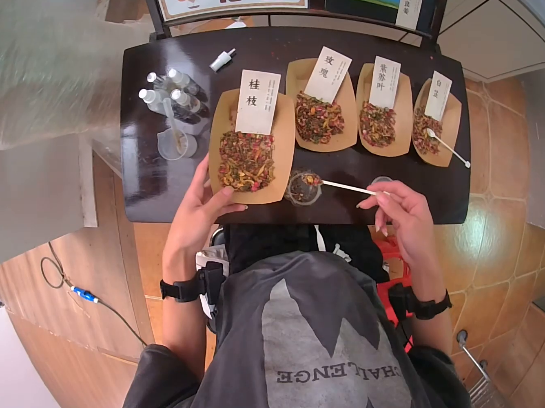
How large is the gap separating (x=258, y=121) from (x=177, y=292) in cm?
28.3

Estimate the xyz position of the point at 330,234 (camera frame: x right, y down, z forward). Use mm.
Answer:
(118, 61, 496)

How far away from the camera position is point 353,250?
493 millimetres

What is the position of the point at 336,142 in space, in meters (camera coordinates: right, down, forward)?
(0.115, -0.109, 0.426)

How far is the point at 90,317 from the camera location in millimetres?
1170

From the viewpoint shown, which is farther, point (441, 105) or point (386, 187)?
point (441, 105)

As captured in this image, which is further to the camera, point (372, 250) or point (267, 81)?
point (372, 250)

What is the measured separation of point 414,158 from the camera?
0.434 meters

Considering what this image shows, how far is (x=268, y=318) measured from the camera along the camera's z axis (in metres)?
0.291

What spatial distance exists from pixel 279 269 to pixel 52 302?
6.049ft

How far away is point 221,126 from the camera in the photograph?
1.153ft

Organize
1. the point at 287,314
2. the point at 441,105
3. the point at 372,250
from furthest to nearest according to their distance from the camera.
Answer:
the point at 372,250 > the point at 441,105 > the point at 287,314

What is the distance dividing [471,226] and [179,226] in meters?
1.417

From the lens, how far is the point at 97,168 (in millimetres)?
1000

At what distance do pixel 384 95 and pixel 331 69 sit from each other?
113mm

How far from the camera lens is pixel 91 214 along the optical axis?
104.9 centimetres

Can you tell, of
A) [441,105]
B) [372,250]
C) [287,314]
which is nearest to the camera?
[287,314]

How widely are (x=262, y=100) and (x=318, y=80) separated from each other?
137 millimetres

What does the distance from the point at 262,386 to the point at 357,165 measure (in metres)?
0.469

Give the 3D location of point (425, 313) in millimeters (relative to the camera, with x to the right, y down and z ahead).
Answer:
(235, 156, 296)

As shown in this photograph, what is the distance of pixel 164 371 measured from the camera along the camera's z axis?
0.260 m

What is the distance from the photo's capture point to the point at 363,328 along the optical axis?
0.274 metres
